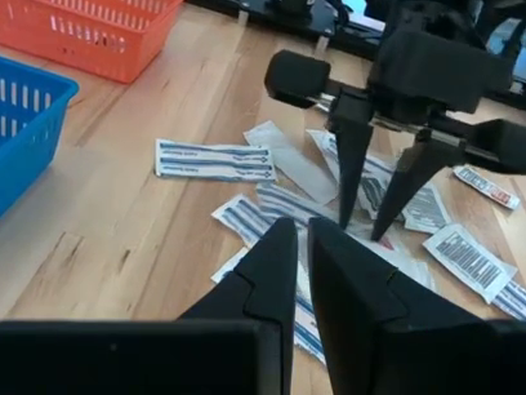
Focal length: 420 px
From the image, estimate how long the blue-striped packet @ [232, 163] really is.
about 0.091 metres
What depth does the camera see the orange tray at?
about 0.322 metres
